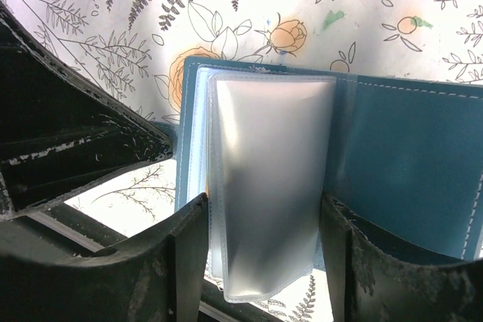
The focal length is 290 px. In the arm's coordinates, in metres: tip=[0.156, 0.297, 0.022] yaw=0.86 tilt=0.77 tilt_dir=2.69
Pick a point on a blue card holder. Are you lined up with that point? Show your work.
Blue card holder: at (421, 137)
Where the gripper would land if lowered vertically: (265, 200)
Error right in the picture ≈ 0.063 m
Error up in the picture ≈ 0.034 m
Picture right, in the arm's axes = (cos(yaw), sin(yaw)) = (cos(0.86), sin(0.86)) = (0.652, 0.758)
Picture up, in the arm's axes = (-sin(yaw), cos(yaw)) = (-0.758, 0.652)
Move = error right × picture right + error up × picture up = 0.063 × (0.652, 0.758) + 0.034 × (-0.758, 0.652) = (0.015, 0.070) m
Goal = tip + move = (0.156, 0.297) + (0.015, 0.070) = (0.171, 0.367) m
Distance to move = √(0.015² + 0.070²) = 0.072 m
Lined up (within 0.02 m)? 0.072 ≥ 0.02, so no
